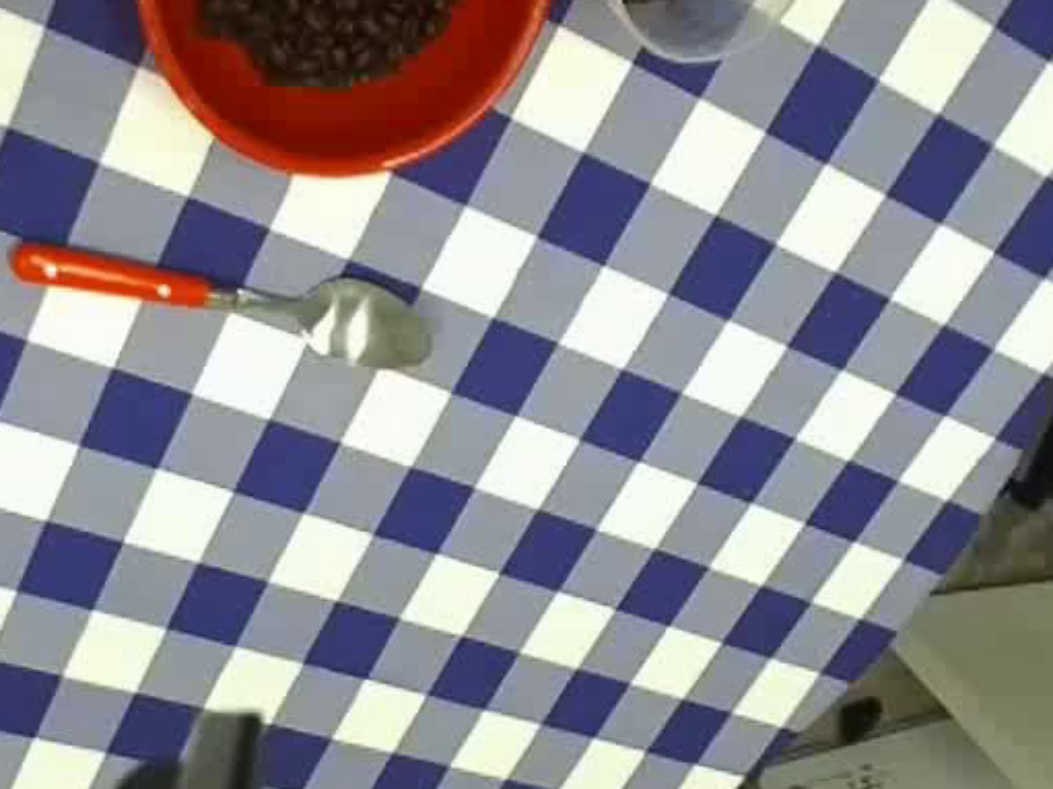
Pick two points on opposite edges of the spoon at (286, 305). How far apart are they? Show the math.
Physical size ≈ 17.9 cm
Opposite edges: (53, 245), (430, 342)
Apparent size = √((430 - 53)² + (342 - 245)²) = 389 px
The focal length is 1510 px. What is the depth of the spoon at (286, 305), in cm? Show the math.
Depth = focal length × physical size / apparent size = 1510 × 17.9 / 389 = 69.5 cm
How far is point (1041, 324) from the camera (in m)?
0.819
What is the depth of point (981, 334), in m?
0.812
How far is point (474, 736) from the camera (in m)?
0.886
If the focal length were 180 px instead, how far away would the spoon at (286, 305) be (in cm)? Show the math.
Depth = focal length × physical size / apparent size = 180 × 17.9 / 389 = 8.3 cm
